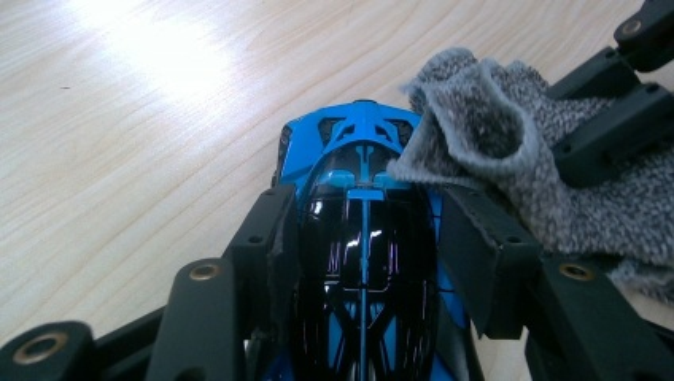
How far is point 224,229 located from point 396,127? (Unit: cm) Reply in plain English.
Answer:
The 3D distance between point 224,229 and point 396,127 comes to 7.9 cm.
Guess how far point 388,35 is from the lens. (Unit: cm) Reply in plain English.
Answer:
The camera is separated from point 388,35 by 20.7 cm.
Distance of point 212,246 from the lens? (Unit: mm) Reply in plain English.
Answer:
The z-distance from the camera to point 212,246 is 136 mm.
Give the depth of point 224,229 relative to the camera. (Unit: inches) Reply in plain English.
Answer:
The estimated depth of point 224,229 from the camera is 5.5 in.
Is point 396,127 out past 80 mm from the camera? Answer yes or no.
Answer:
Yes
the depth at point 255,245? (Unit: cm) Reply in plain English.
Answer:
The camera sees point 255,245 at a depth of 6.9 cm.
